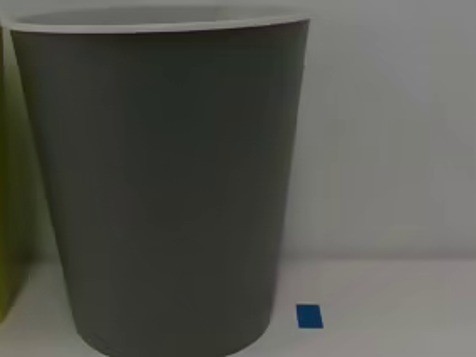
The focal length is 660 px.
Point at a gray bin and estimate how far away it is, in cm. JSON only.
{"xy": [165, 171], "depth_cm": 38.9}
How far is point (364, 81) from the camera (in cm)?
54.5
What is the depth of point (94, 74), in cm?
36.2
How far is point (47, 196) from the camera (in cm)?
45.7
